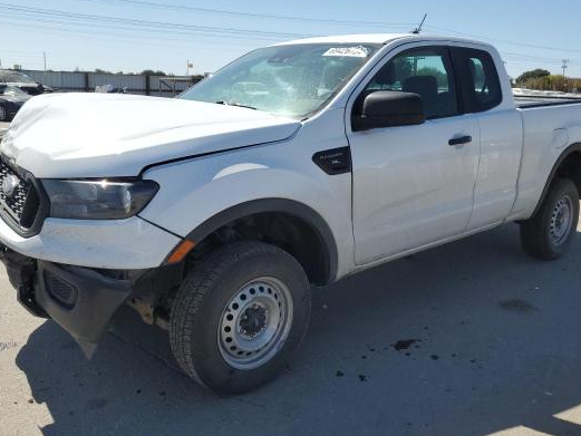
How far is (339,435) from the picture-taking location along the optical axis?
2.85m

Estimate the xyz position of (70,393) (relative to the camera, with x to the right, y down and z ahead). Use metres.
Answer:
(-1.18, 0.94, 3.20)

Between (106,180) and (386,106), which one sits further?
(386,106)

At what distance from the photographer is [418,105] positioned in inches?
133

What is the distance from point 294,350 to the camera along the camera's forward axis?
3.36 m

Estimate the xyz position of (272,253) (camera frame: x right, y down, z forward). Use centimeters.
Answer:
(-9, 19, 307)

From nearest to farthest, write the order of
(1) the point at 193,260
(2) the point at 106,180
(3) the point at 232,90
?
(2) the point at 106,180 < (1) the point at 193,260 < (3) the point at 232,90

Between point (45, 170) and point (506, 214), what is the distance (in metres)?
3.55

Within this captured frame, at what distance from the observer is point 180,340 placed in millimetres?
2888

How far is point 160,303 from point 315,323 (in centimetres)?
138

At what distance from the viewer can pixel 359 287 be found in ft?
15.8

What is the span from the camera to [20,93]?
22289 mm

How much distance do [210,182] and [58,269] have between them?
0.81 m

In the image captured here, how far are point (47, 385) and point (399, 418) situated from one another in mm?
1926

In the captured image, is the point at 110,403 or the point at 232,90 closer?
the point at 110,403

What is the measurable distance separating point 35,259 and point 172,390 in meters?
1.02

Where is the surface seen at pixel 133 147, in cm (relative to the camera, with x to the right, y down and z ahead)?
(-72, -32, 266)

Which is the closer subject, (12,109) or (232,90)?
(232,90)

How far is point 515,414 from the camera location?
3.05 m

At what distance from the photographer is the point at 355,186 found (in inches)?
133

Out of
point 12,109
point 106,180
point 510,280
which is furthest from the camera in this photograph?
point 12,109

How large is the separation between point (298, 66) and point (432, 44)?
1012 mm

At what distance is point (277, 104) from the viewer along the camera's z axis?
3.59 metres
